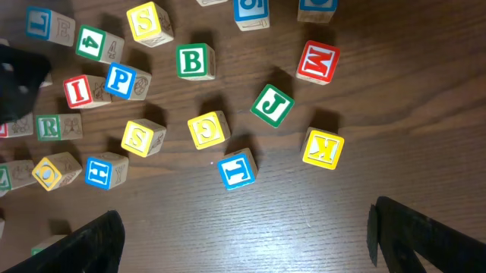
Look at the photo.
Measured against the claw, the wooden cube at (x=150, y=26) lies left.
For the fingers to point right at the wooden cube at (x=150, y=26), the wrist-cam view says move up.
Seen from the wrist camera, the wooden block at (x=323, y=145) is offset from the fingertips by 2.9 inches to the right.
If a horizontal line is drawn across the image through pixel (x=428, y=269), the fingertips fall above it.
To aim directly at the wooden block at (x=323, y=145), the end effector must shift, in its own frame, down.
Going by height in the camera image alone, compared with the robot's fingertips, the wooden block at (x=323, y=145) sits higher.
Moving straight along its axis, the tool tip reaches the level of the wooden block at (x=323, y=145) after 4.9 inches.
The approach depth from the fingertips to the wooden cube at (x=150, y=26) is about 7.2 inches.
